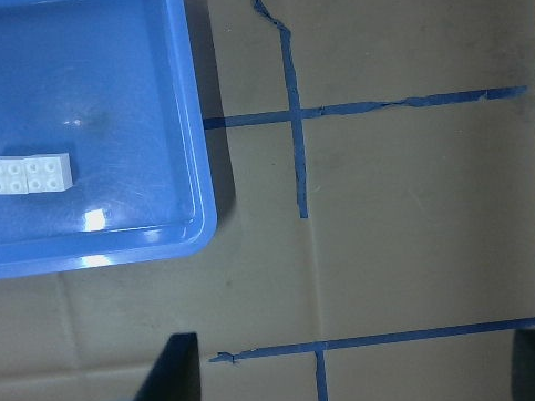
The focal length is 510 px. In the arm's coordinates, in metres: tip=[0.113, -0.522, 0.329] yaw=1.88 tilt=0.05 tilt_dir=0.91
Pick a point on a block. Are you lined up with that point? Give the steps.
Block: at (8, 177)
Going straight down, the gripper lands at: (318, 170)
Error right in the picture: about -0.281 m
Error up in the picture: about 0.003 m
Picture right, in the arm's axes = (cos(yaw), sin(yaw)) = (cos(1.88), sin(1.88)) = (-0.304, 0.953)
Picture up, in the arm's axes = (-sin(yaw), cos(yaw)) = (-0.953, -0.304)
Move = error right * picture right + error up * picture up = -0.281 * (-0.304, 0.953) + 0.003 * (-0.953, -0.304) = (0.083, -0.269) m
Goal = tip + move = (0.113, -0.522) + (0.083, -0.269) = (0.196, -0.791) m
Distance to move = sqrt(0.083^2 + (-0.269)^2) = 0.282 m
Lined up (within 0.02 m)? 0.282 >= 0.02, so no
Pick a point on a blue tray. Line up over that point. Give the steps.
Blue tray: at (76, 67)
Going straight down, the gripper lands at: (318, 170)
Error right in the picture: about -0.219 m
Error up in the picture: about 0.101 m
Picture right, in the arm's axes = (cos(yaw), sin(yaw)) = (cos(1.88), sin(1.88)) = (-0.304, 0.953)
Picture up, in the arm's axes = (-sin(yaw), cos(yaw)) = (-0.953, -0.304)
Move = error right * picture right + error up * picture up = -0.219 * (-0.304, 0.953) + 0.101 * (-0.953, -0.304) = (-0.030, -0.239) m
Goal = tip + move = (0.113, -0.522) + (-0.030, -0.239) = (0.083, -0.761) m
Distance to move = sqrt((-0.030)^2 + (-0.239)^2) = 0.241 m
Lined up to begin with (within 0.02 m)? 0.241 >= 0.02, so no
